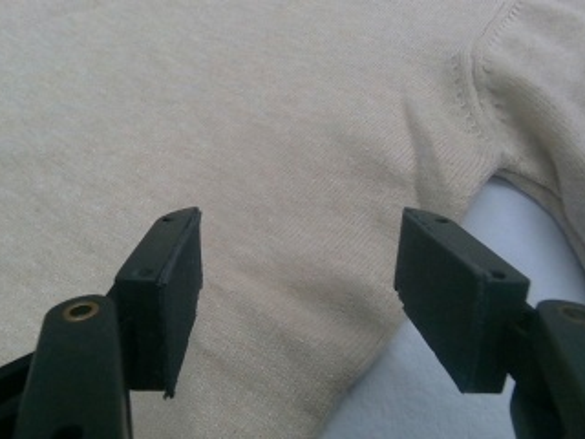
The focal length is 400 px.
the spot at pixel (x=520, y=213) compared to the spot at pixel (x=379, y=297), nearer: the spot at pixel (x=379, y=297)
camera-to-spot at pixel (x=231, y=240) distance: 138 millimetres
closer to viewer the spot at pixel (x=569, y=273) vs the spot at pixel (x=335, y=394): the spot at pixel (x=335, y=394)
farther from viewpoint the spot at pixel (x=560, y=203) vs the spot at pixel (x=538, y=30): the spot at pixel (x=538, y=30)
